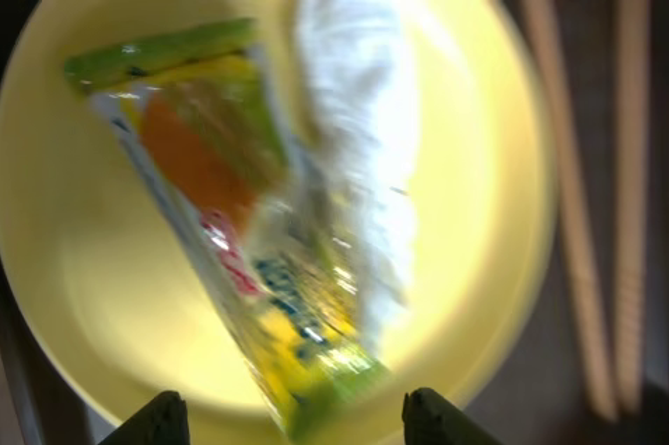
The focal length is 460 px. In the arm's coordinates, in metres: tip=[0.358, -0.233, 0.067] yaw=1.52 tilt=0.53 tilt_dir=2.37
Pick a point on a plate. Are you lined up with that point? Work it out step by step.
Plate: at (128, 329)
Spot straight below the gripper: (221, 340)
Gap right in the picture ≈ -0.030 m
Gap up in the picture ≈ 0.006 m
Picture right, in the arm's axes = (cos(yaw), sin(yaw)) = (cos(1.52), sin(1.52)) = (0.051, 0.999)
Picture up, in the arm's axes = (-sin(yaw), cos(yaw)) = (-0.999, 0.051)
Move = gap right · picture right + gap up · picture up = -0.030 · (0.051, 0.999) + 0.006 · (-0.999, 0.051) = (-0.008, -0.030) m
Target = tip + move = (0.358, -0.233) + (-0.008, -0.030) = (0.350, -0.263) m
Length of the move = √((-0.008)² + (-0.030)²) = 0.031 m
Lined up (within 0.02 m)? 0.031 ≥ 0.02, so no
